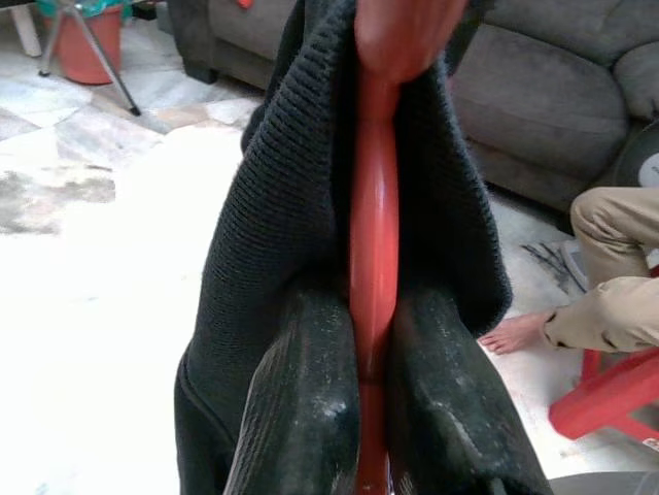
I'm trying to figure out if the point at (x=308, y=160) or the point at (x=222, y=373) is closer to the camera. Which?
Answer: Of the point at (x=222, y=373) and the point at (x=308, y=160), the one nearer the lens is the point at (x=308, y=160).
Give the 3D distance separating the point at (x=222, y=373) and the point at (x=115, y=326).
Answer: The distance of the point at (x=222, y=373) from the point at (x=115, y=326) is about 33.3 inches.
Is the point at (x=115, y=326) or is the point at (x=394, y=288) the farther one from the camera?
Answer: Comparing how far the point at (x=115, y=326) and the point at (x=394, y=288) are from the camera, the farther is the point at (x=115, y=326).
From where the camera sits, does the point at (x=563, y=261) lie nearer than the point at (x=609, y=215)? True or false?
Answer: false
what is distance of the point at (x=61, y=151) to the camera
Answer: From the look of it, the point at (x=61, y=151) is 44.5 inches from the camera.
